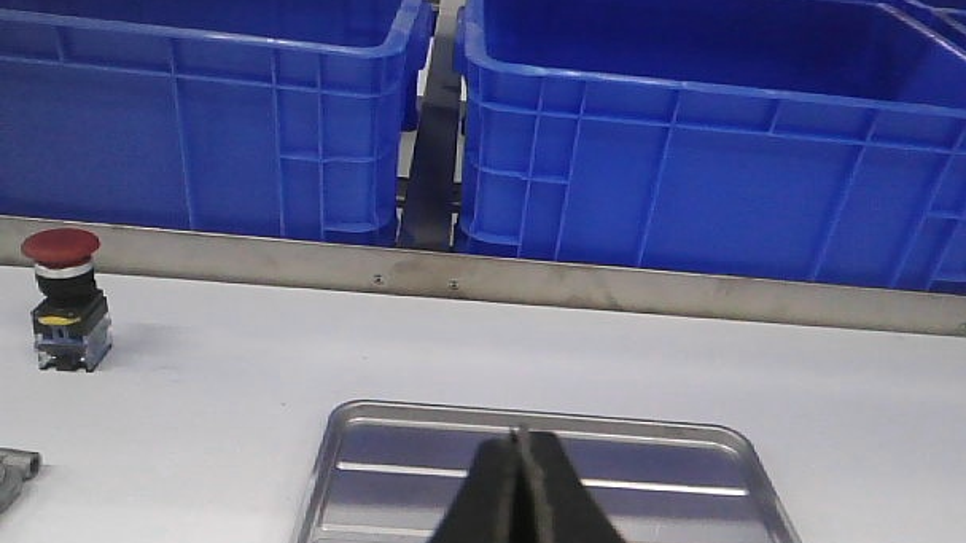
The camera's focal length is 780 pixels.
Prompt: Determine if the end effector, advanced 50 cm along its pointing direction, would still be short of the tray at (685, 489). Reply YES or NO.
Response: NO

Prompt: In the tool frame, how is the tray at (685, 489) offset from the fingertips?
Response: Shift 9.0 cm to the right, 17.8 cm down and 25.3 cm forward.

